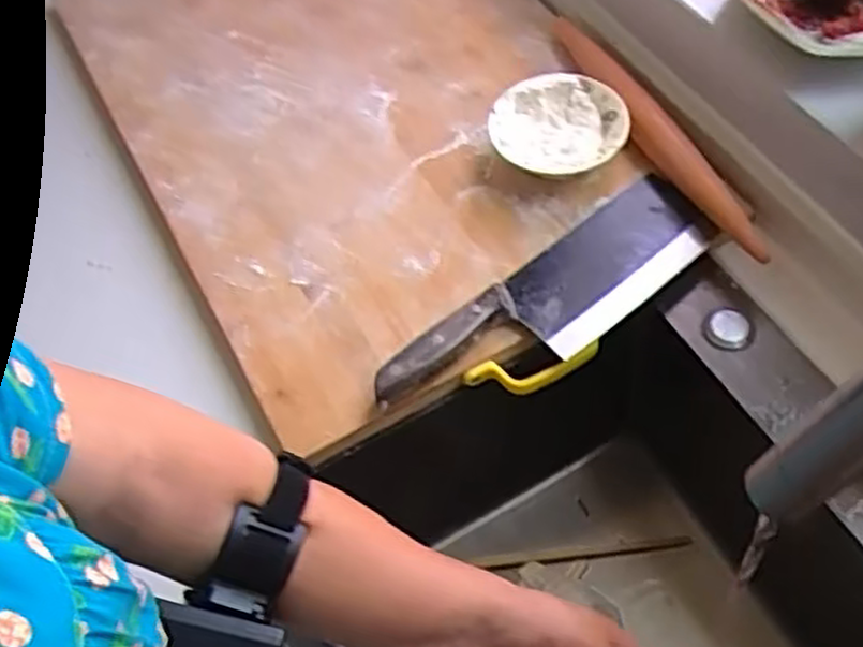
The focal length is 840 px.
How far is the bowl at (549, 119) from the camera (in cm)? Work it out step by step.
Edges: (485, 127), (630, 127)
Actual span ≈ 12.0 cm
Span in pixels = 630 − 485 = 145 px
Depth = focal length × actual span ÷ span in pixels = 840 × 12.0 ÷ 145 = 69.5 cm
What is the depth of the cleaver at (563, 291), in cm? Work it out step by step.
Edges: (378, 407), (679, 194)
Actual span ≈ 27.1 cm
Span in pixels = √((679 − 378)² + (407 − 194)²) = 369 px
Depth = focal length × actual span ÷ span in pixels = 840 × 27.1 ÷ 369 = 61.7 cm
